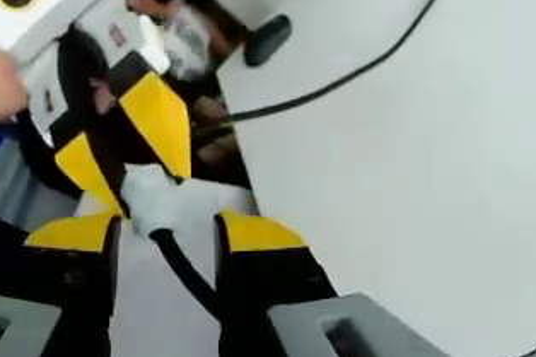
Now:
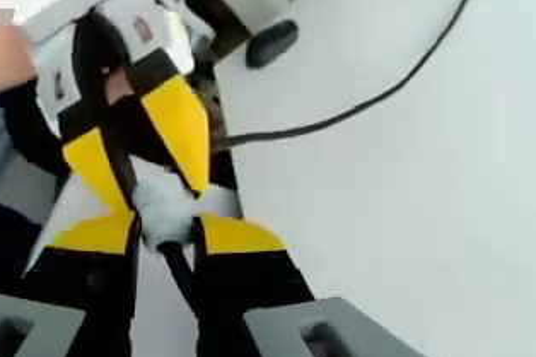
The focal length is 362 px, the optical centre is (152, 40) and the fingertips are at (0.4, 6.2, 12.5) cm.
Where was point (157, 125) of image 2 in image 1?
[136, 122]
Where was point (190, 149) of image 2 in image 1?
[170, 141]
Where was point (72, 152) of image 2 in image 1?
[63, 159]
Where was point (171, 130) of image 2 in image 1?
[150, 125]
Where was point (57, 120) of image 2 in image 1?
[49, 132]
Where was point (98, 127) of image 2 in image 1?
[84, 132]
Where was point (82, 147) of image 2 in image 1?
[71, 153]
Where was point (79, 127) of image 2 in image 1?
[68, 135]
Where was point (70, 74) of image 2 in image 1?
[58, 88]
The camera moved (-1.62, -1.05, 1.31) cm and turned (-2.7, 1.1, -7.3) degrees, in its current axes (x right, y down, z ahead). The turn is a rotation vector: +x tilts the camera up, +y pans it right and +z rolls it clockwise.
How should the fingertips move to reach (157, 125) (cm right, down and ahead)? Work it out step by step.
Same point in image 1: (136, 122)
Lens distortion: small
With the camera's turn undone = (136, 122) rotated by (2.7, -1.1, 7.3) degrees = (120, 101)
Disparity in x = 120 - 157 = -37 px
Pixels from centre = 120 - 152 = -32 px
Depth = (focal length × move right - pixels from centre × move ahead) / disparity = (362 × (-1.62) - (-32) × 1.31) / (-37) = (-586.44 - (-41.92)) / (-37) = -544.52 / (-37) = 14.7 cm
Right of the camera = (x - centre x) × depth / focal length = (157 - 152) × 14.7 / 362 = 0.2 cm
Down from the camera = (y - centre y) × depth / focal length = (125 - 40) × 14.7 / 362 = 3.5 cm
Offset = (right, down, depth) - fingertips = (0.2, 3.5, 14.7) - (0.4, 6.2, 12.5) = (-0.2, -2.7, 2.2) cm
Is that point where the fingertips would close? no
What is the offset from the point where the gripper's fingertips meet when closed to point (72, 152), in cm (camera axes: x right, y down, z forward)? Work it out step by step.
Same point in image 1: (63, 159)
Lens distortion: small
With the camera's turn undone = (63, 159) rotated by (2.7, -1.1, 7.3) degrees = (44, 128)
Disparity in x = 44 - 72 = -28 px
Pixels from centre = 44 - 152 = -108 px
Depth = (focal length × move right - pixels from centre × move ahead) / disparity = (362 × (-1.62) - (-108) × 1.31) / (-28) = (-586.44 - (-141.48)) / (-28) = -444.96 / (-28) = 15.9 cm
Right of the camera ≈ -3.7 cm
Down from the camera ≈ 5.2 cm
Offset = (right, down, depth) - fingertips = (-3.7, 5.2, 15.9) - (0.4, 6.2, 12.5) = (-4.1, -1.0, 3.4) cm
Is that point where the fingertips would close? no
